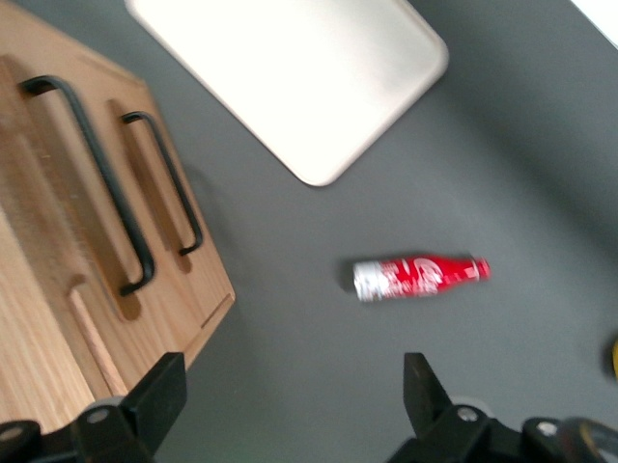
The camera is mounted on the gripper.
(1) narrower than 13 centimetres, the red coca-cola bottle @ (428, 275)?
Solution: yep
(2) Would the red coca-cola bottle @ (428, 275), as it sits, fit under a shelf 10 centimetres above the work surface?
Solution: yep
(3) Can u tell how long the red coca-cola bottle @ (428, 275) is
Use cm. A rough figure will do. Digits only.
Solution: 20
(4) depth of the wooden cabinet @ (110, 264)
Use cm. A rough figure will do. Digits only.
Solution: 30
